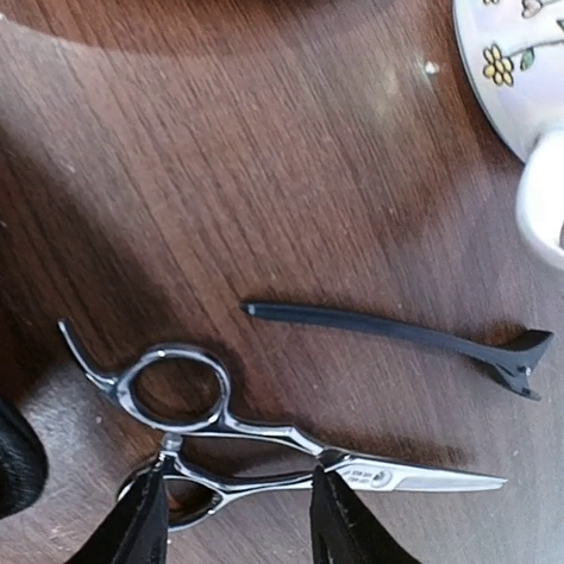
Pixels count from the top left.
Q: Starting a slow upward pan at the bottom of the picture, which would a viewer see before the other: the scissors at pixel column 364, row 471 or the patterned mug at pixel column 533, row 47? Return JSON.
A: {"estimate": "the scissors"}
Q: If the camera were focused on the patterned mug at pixel column 533, row 47, would switching to the scissors at pixel column 364, row 471 mean focusing farther away? Return JSON.
A: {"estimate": "yes"}
Q: Viewing this photo on a small screen that starts at the top and scrolls down, which of the patterned mug at pixel column 533, row 47 or the scissors at pixel column 364, row 471 comes into view first? Return JSON.
A: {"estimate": "the patterned mug"}
Q: To drag the scissors at pixel column 364, row 471 away from the patterned mug at pixel column 533, row 47, should I pull it leftward in the picture? Return JSON.
A: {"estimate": "yes"}
Q: Dragging the mouse pointer from the scissors at pixel column 364, row 471 to the patterned mug at pixel column 533, row 47 in this image, which way would it move, right or left? Return JSON.
A: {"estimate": "right"}
Q: A helper must lay a rope straight from the camera to one object. Which requires the shortest rope, the patterned mug at pixel column 533, row 47 or the scissors at pixel column 364, row 471? Return JSON.
A: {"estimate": "the patterned mug"}
